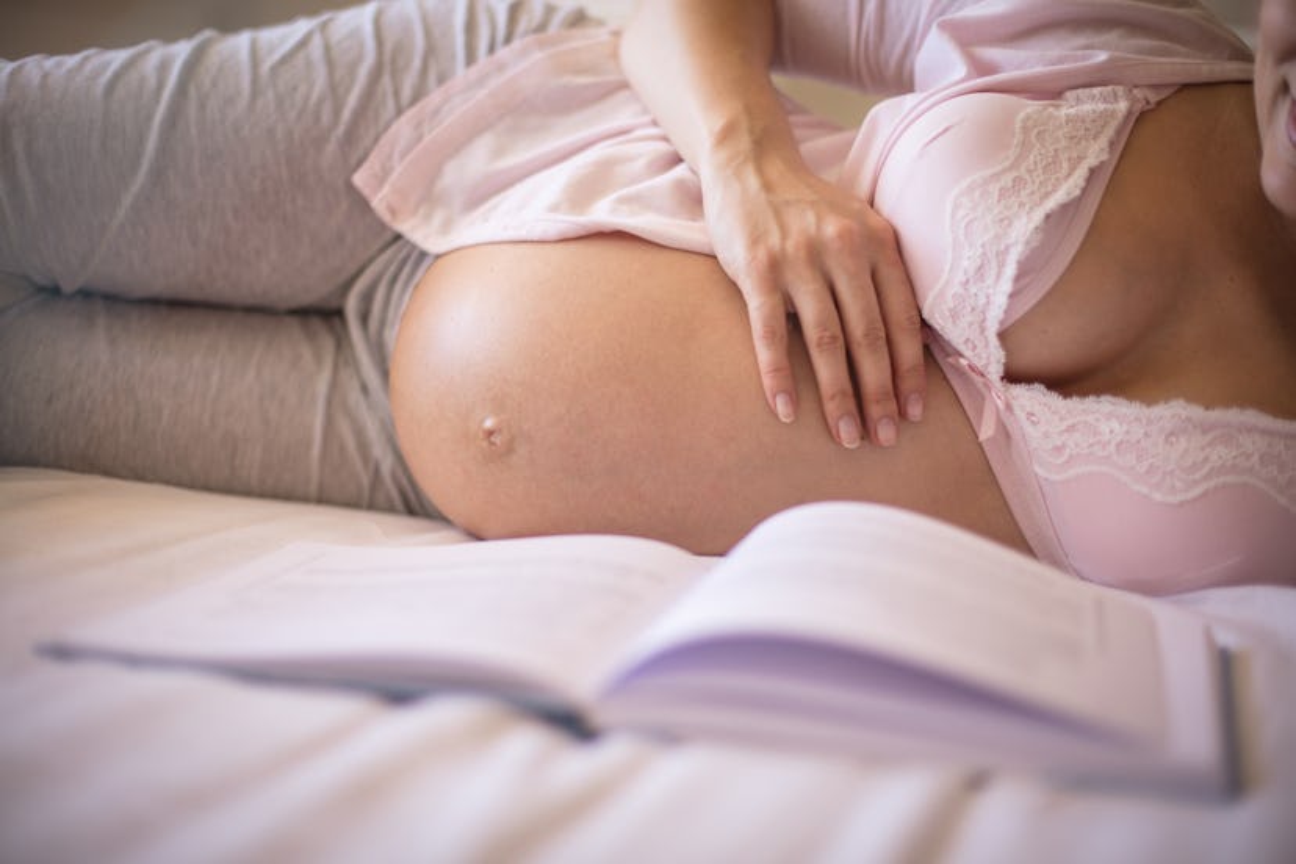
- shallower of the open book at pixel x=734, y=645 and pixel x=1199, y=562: The open book at pixel x=734, y=645.
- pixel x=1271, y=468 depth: 51 cm.
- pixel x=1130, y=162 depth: 54 cm.
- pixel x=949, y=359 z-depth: 55 cm.
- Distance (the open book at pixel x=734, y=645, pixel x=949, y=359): 23 cm.
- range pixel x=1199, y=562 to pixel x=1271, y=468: 5 cm.
